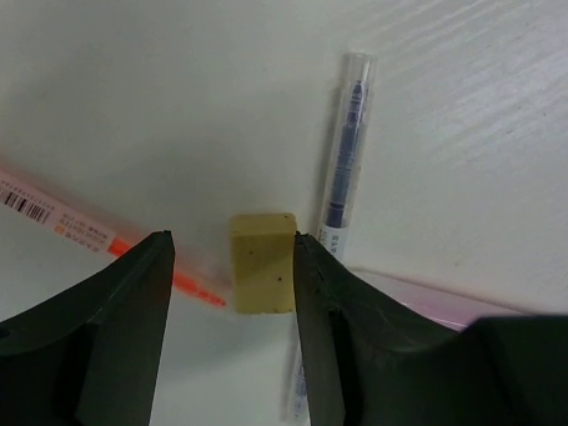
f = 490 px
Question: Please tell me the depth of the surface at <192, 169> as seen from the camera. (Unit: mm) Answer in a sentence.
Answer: In this image, the depth of the surface at <192, 169> is roughly 155 millimetres.

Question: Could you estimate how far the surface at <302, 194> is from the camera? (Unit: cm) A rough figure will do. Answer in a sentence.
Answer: Along the camera's viewing axis, the surface at <302, 194> is 16 centimetres out.

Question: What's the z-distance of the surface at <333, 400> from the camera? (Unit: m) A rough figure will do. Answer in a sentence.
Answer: The surface at <333, 400> has a depth from the camera of 0.09 metres.

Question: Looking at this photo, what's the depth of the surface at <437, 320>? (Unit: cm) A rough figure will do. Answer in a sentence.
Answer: The surface at <437, 320> sits 19 centimetres from the camera.

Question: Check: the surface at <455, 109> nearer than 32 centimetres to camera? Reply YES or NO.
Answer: YES.

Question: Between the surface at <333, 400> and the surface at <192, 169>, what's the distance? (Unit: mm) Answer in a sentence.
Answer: distance from the surface at <333, 400> to the surface at <192, 169> is roughly 91 millimetres

